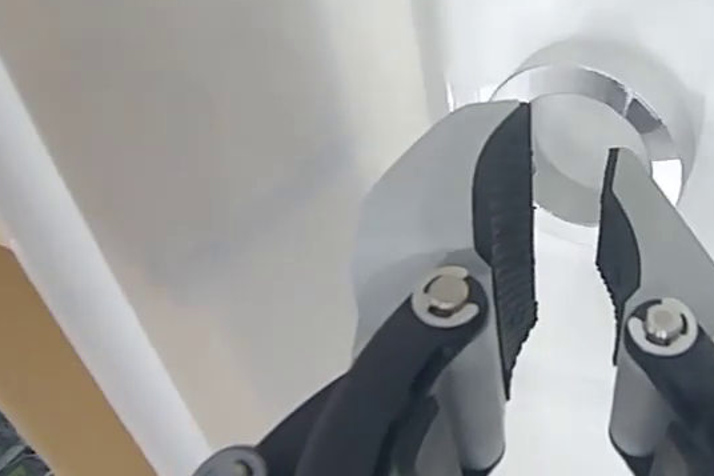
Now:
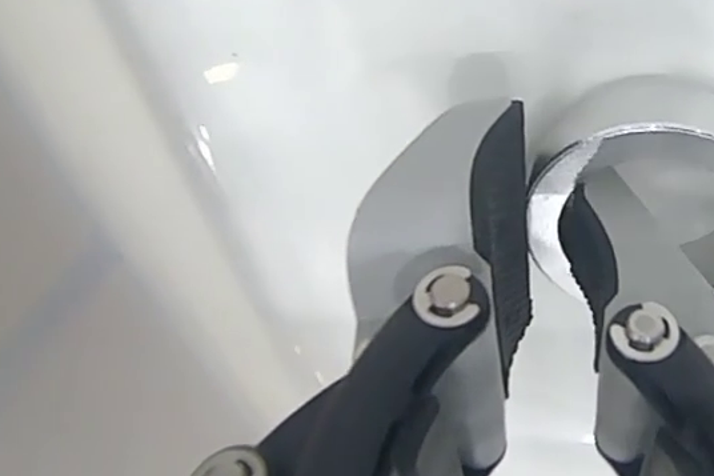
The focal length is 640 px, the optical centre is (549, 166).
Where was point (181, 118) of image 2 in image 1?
[439, 47]
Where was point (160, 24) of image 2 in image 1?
out of view
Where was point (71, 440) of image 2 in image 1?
[288, 304]
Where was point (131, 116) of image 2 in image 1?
[398, 40]
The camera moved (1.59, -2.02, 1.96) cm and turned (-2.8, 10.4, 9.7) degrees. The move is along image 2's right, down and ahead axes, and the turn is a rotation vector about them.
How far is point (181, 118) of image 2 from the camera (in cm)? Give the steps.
Same point in image 1: (439, 47)
Lens distortion: too large to triangulate
Depth: about 13.2 cm
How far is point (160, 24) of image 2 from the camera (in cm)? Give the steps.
Same point in image 1: out of view, so can't triangulate
Depth: about 11.9 cm
